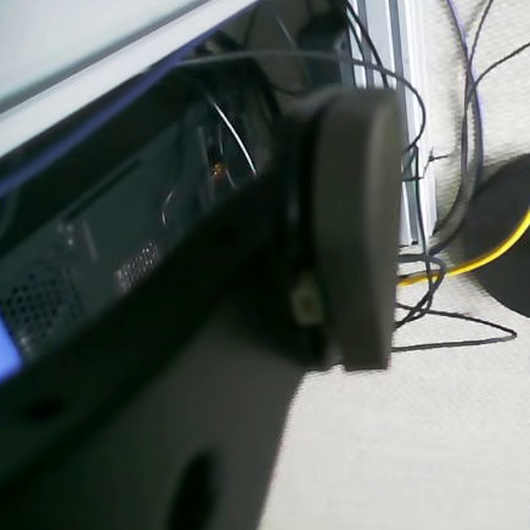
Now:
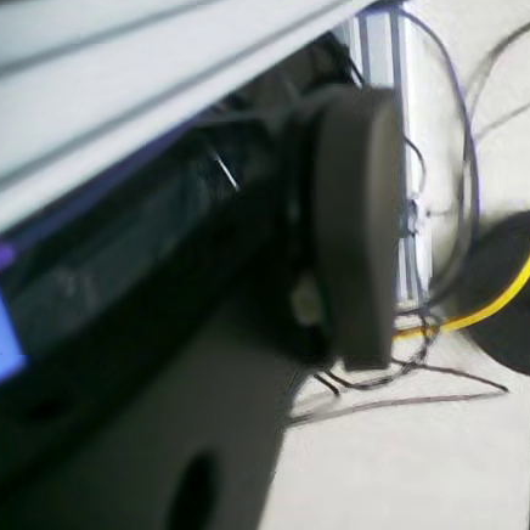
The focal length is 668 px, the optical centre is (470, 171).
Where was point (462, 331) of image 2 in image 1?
[468, 275]
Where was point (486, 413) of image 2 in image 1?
[495, 357]
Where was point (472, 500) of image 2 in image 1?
[479, 440]
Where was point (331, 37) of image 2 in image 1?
out of view
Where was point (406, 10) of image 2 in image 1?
out of view
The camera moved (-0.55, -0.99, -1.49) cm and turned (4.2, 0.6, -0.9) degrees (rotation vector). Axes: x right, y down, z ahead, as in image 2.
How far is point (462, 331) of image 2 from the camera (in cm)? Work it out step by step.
Same point in image 1: (468, 275)
Lens distortion: small
Corrected for the turn = (468, 275) rotated by (-4.2, -0.6, 0.9) degrees = (459, 326)
Shift in y = 326 - 331 = -5 px, too small to triangulate
Depth by eye: about 81.6 cm
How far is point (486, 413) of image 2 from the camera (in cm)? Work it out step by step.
Same point in image 1: (495, 357)
Lens distortion: small
Corrected for the turn = (495, 357) rotated by (-4.2, -0.6, 0.9) degrees = (485, 411)
Shift in y = 411 - 413 = -2 px, too small to triangulate
Depth by eye: about 87.4 cm
